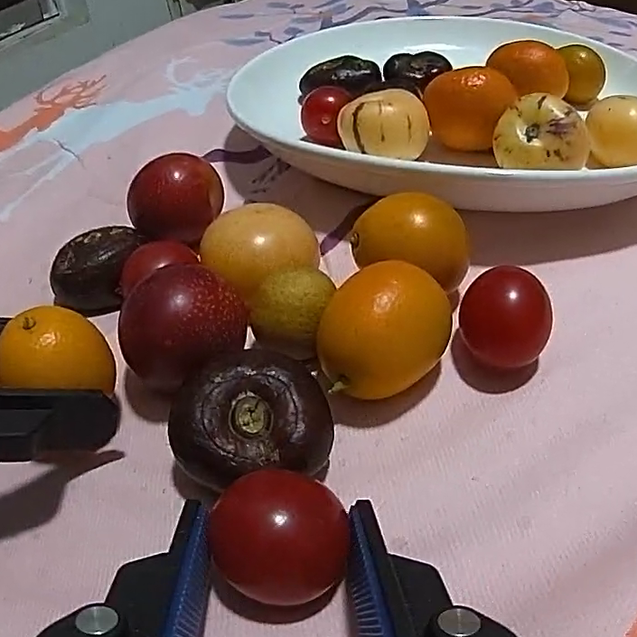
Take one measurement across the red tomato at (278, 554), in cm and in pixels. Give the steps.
True size: about 2.9 cm
Endpoints: (278, 469), (278, 607)
Size in the image = 607 - 469 = 138 px
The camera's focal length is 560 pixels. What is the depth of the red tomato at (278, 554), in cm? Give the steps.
Distance from the camera = focal length * true size / size in the image = 560 * 2.9 / 138 = 11.8 cm
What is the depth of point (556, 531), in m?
0.119
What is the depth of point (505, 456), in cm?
13.7
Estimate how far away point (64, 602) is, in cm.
12.6
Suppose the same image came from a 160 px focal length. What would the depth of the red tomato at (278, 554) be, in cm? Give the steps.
Distance from the camera = focal length * true size / size in the image = 160 * 2.9 / 138 = 3.4 cm
